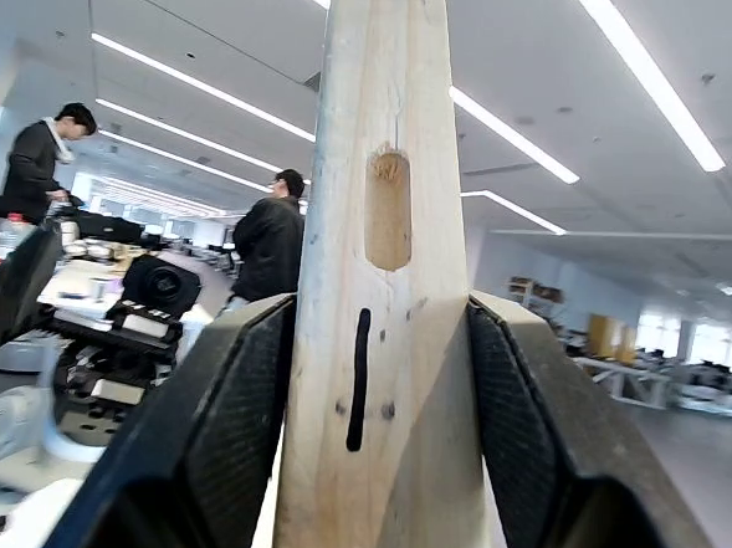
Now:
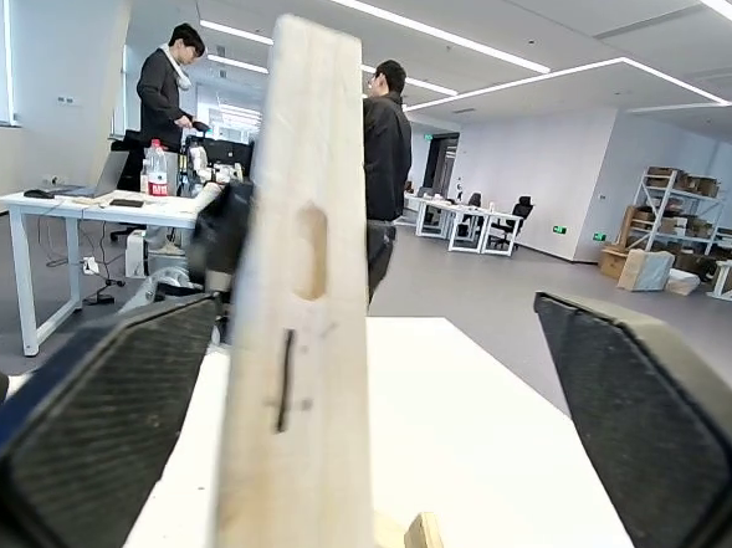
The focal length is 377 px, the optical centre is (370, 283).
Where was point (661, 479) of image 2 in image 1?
on the gripper
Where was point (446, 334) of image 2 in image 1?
hidden
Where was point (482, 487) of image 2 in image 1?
out of view
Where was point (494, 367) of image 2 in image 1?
hidden
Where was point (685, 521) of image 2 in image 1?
on the gripper
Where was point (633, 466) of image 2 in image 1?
on the gripper
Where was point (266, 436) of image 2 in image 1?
moved
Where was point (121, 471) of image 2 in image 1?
on the gripper
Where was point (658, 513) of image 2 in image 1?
on the gripper
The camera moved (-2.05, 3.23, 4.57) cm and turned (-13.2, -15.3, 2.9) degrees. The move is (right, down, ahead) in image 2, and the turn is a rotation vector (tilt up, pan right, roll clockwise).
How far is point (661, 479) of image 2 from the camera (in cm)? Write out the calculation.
In image 1: it moves with the camera, so can't triangulate
Depth ~ 6.9 cm
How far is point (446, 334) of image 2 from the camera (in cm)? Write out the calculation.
In image 1: hidden, so can't triangulate
Depth ~ 89.9 cm
